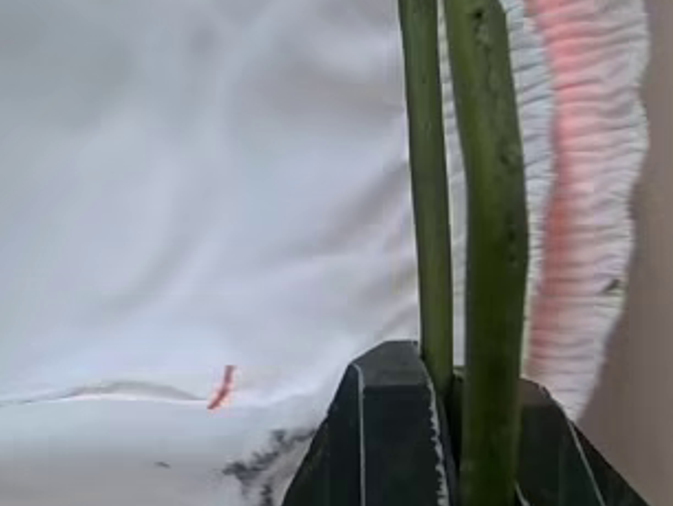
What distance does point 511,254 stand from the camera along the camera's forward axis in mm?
61

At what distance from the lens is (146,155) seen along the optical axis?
213 mm

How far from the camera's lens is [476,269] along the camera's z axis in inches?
2.44

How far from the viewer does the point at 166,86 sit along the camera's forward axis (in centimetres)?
23.2

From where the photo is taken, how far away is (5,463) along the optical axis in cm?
16.6

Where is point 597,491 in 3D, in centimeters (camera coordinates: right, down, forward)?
(2.0, 1.8, 6.4)

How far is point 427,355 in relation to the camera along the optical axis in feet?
0.267

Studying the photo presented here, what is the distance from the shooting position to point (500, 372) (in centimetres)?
6.4

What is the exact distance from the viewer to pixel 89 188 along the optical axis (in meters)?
0.218

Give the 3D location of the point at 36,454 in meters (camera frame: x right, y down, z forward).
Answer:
(-0.057, 0.038, 0.164)

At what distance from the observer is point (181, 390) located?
167 millimetres

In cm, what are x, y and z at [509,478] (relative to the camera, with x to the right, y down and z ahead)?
(1.3, 1.7, 6.4)
